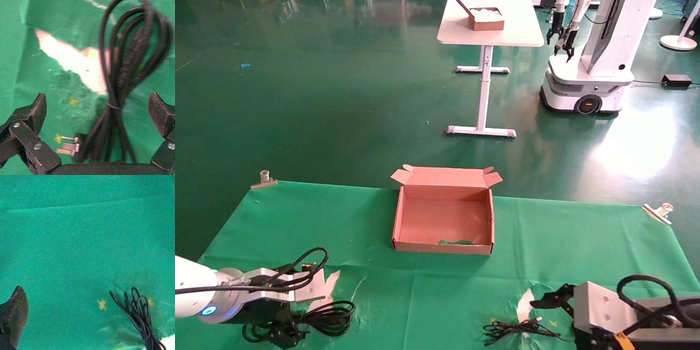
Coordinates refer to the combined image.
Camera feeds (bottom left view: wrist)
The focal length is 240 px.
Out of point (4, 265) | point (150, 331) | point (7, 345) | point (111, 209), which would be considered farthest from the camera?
point (111, 209)

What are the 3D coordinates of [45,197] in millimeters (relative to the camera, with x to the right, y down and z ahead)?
(-72, -111, 414)

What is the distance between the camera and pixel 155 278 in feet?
1.171

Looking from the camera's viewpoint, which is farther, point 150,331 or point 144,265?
point 144,265

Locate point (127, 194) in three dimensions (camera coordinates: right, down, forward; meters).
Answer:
(0.070, -0.118, 0.423)

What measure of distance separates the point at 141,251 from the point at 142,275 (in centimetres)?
4.0

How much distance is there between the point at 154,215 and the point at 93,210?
0.103 m

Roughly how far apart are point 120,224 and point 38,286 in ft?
0.552

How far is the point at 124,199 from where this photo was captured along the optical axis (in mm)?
418

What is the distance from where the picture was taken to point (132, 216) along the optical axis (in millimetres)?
404

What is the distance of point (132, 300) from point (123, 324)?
1.43 inches

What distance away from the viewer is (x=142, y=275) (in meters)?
0.359

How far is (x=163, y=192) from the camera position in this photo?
0.429m

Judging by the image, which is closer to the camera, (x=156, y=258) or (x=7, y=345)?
(x=7, y=345)

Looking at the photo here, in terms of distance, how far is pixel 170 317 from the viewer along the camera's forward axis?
332 millimetres

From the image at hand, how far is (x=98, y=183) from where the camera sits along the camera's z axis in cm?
43.1

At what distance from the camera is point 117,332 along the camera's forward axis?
32.1cm
